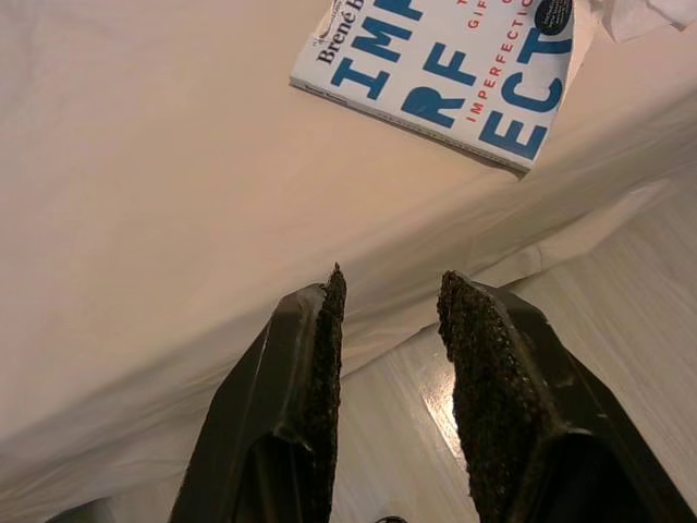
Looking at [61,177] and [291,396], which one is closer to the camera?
[291,396]

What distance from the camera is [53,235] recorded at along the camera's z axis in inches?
13.16

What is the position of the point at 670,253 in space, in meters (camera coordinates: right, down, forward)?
(0.540, -0.007, 0.738)

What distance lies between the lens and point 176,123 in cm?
35.8

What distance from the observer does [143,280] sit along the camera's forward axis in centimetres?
31.9

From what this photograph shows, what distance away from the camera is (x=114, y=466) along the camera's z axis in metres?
0.40

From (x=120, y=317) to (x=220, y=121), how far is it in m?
0.17

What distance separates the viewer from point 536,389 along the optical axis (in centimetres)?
6.2

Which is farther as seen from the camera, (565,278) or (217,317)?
(565,278)

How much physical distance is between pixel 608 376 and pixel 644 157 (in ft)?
1.36

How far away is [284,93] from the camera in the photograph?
359 mm

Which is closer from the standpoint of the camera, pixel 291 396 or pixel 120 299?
pixel 291 396

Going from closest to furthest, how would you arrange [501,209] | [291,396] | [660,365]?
1. [291,396]
2. [501,209]
3. [660,365]

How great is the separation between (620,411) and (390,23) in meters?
0.36

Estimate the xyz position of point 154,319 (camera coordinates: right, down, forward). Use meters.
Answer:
(-0.139, 0.044, 0.311)

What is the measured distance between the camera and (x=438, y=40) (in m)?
0.34

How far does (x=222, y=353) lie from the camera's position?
330 mm

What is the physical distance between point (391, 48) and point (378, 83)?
0.03 metres

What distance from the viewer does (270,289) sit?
1.033ft

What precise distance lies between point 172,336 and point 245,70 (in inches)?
8.81

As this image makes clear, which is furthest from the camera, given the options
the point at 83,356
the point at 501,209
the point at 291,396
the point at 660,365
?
the point at 660,365

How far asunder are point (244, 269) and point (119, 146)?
154mm

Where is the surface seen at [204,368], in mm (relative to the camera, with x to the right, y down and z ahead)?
(-111, 84, 333)
